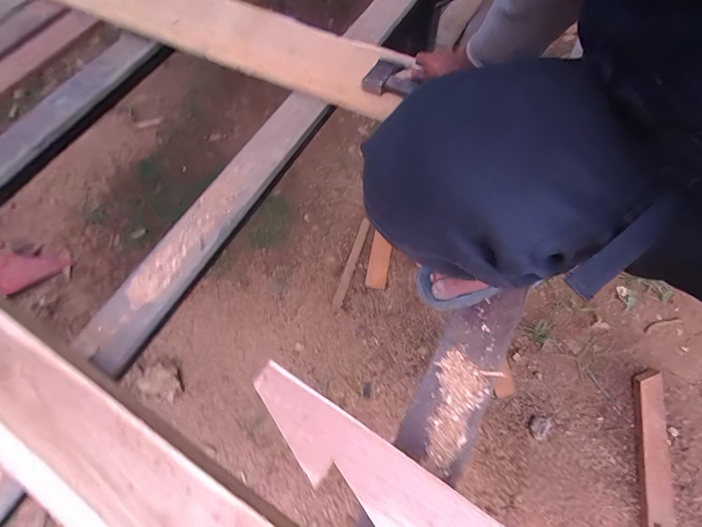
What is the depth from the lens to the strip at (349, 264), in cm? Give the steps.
Edges: (367, 220), (334, 309)
Physical span across the view ≈ 37.8 cm
Span in the image = sqrt((367 - 334)^2 + (309 - 220)^2) = 95 px
Focal length ≈ 370 px
Depth = focal length * physical span / span in the image = 370 * 37.8 / 95 = 147.2 cm
